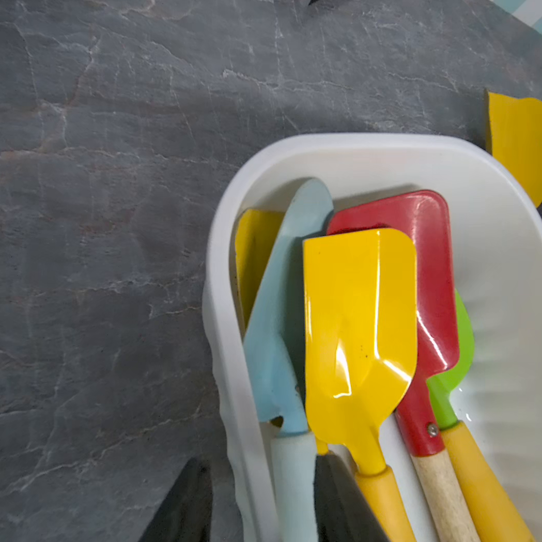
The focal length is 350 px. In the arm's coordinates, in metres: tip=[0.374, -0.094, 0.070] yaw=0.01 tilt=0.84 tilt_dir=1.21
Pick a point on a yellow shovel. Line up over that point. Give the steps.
Yellow shovel: pixel (358, 314)
Where the gripper would land: (252, 478)
Offset right in the picture ~ 0.050 m
Offset up in the picture ~ 0.049 m
Picture right, in the arm's axes = (cos(yaw), sin(yaw)) = (cos(0.01), sin(0.01)) = (1.000, 0.010)
Picture up, in the arm's axes = (-sin(yaw), cos(yaw)) = (-0.010, 1.000)
Move = offset right * picture right + offset up * picture up = 0.050 * (1.000, 0.010) + 0.049 * (-0.010, 1.000) = (0.050, 0.050) m
Target = tip + move = (0.374, -0.094) + (0.050, 0.050) = (0.424, -0.044) m
Distance to move = sqrt(0.050**2 + 0.050**2) = 0.071 m
Lined up before the move (within 0.02 m)? 0.071 >= 0.02, so no
